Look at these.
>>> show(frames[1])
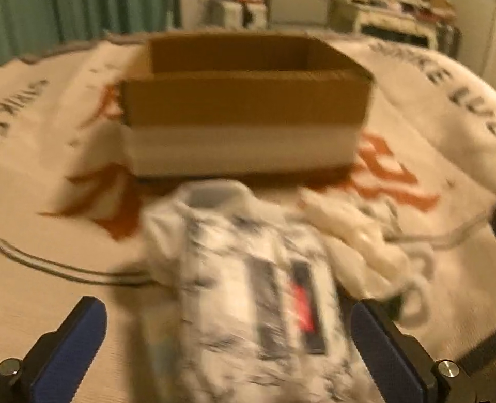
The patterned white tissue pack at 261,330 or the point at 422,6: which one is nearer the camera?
patterned white tissue pack at 261,330
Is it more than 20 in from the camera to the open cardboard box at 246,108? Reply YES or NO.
NO
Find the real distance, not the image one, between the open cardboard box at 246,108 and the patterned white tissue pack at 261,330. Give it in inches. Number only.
6.6
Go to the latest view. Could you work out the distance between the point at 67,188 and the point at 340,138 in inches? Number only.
10.9
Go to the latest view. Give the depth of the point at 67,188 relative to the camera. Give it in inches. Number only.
11.7
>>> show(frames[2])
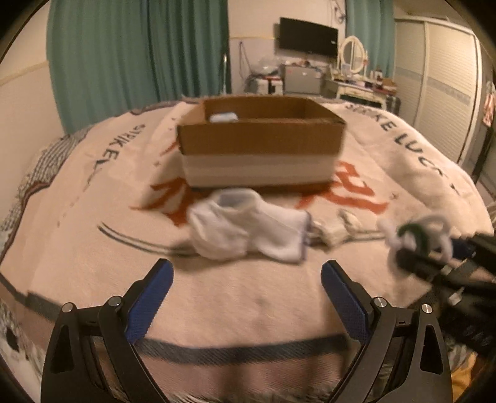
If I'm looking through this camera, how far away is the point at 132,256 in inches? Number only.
7.1
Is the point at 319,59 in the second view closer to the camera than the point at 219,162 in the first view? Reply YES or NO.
NO
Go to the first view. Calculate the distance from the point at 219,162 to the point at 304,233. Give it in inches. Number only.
4.5
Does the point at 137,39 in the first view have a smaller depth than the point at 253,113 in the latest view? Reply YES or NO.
NO
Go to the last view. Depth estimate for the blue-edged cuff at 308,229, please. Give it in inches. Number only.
8.4
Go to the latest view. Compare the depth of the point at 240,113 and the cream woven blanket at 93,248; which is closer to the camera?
cream woven blanket at 93,248
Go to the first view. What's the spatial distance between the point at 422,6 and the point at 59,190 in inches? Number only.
101.8
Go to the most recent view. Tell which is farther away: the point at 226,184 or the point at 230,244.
point at 226,184
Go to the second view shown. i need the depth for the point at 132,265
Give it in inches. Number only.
6.7
